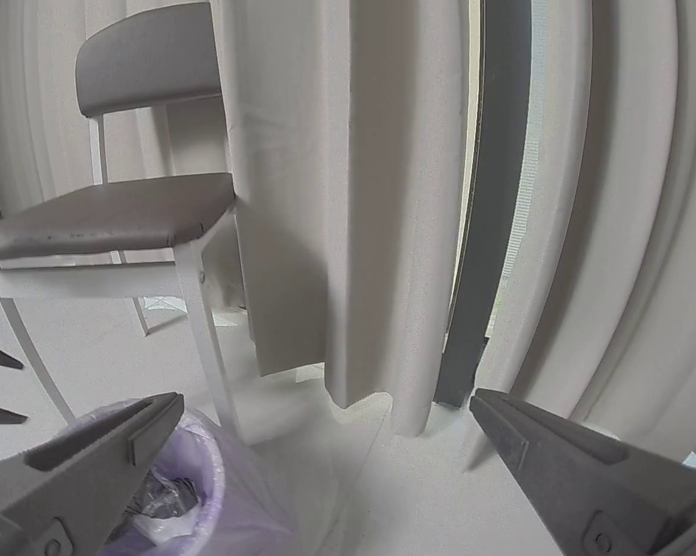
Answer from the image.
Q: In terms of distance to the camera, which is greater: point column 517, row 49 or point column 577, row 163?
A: Point column 517, row 49.
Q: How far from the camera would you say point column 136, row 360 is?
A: Approximately 699 millimetres.
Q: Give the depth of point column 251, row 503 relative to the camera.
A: 269 millimetres.
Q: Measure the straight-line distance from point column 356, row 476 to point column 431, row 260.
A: ~405 millimetres
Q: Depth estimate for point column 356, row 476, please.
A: Roughly 504 millimetres from the viewpoint.
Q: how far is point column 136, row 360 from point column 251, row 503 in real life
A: Approximately 626 millimetres.
